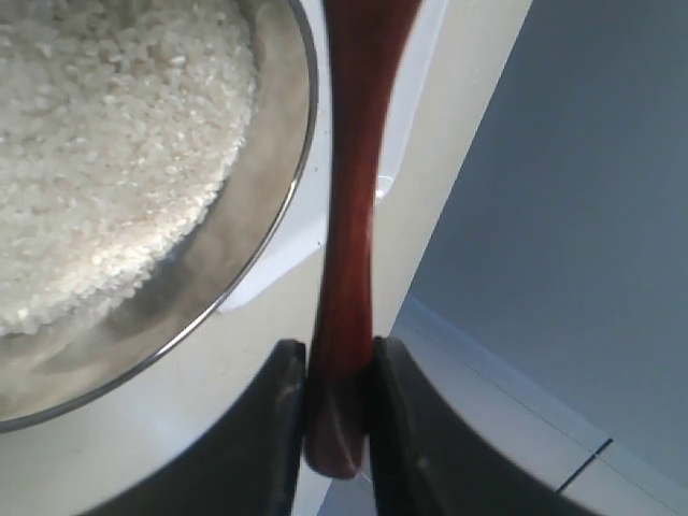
1. the depth at the spot at pixel <26, 448> (m)? Tell me briefly.
Roughly 0.260 metres from the viewpoint.
2. Can you tell how far the spot at pixel <131, 151> is from the camera (m)? Tell me briefly.
0.164 metres or so.
3. Find the depth of the spot at pixel <239, 470>. (Unit: m) Tell me briefly.
It's about 0.068 metres away.
4. How much further away from here is the spot at pixel <584, 487> than the spot at pixel <74, 372> (m)? Tell me briefly.
It's 0.864 metres deeper.
5. Depth of the spot at pixel <453, 302> from the viewer (m)? Tell me briefly.
1.054 metres from the camera.
